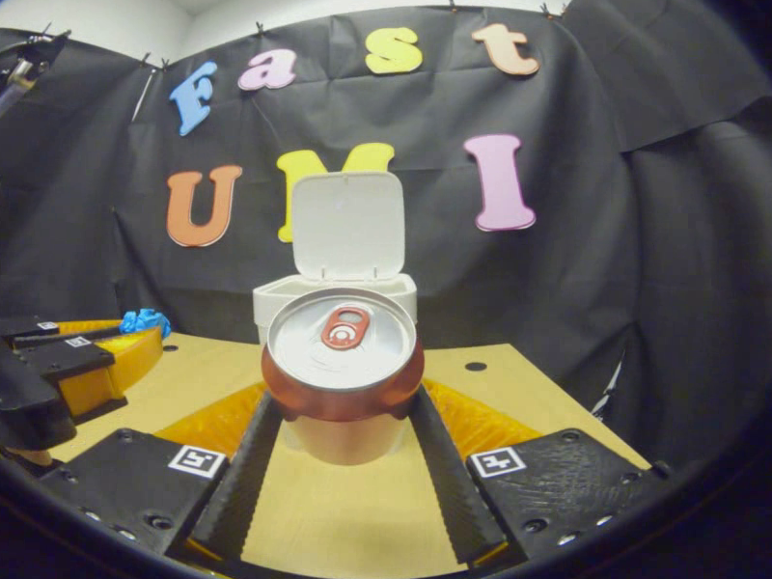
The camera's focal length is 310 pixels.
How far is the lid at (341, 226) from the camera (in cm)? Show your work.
True span ≈ 19.0 cm
Endpoints: (292, 226), (403, 226)
Apparent span = 403 − 292 = 111 px
Depth = focal length × true span / apparent span = 310 × 19.0 / 111 = 53.1 cm
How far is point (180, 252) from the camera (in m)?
0.939
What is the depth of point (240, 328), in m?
0.884
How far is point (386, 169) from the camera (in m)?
0.831
